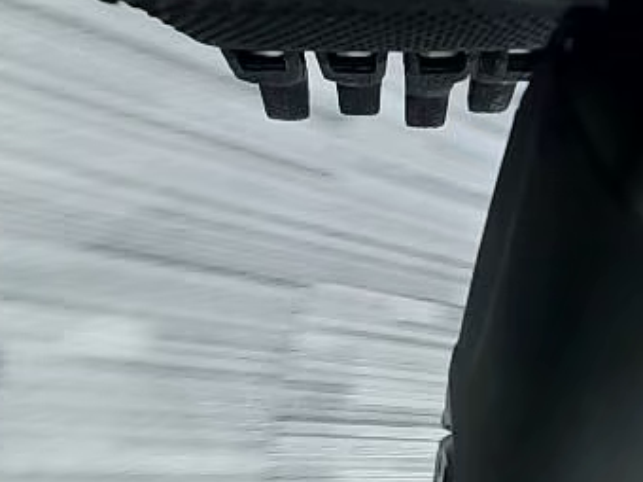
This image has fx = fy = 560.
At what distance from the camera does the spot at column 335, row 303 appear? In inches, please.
approx. 27.3 in
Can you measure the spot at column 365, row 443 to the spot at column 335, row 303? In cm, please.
approx. 18.1 cm
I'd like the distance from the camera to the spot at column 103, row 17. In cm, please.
approx. 58.3 cm
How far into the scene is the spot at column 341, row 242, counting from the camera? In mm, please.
approx. 694 mm
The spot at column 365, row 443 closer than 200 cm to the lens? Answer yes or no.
yes
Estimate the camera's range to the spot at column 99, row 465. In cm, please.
approx. 60.0 cm
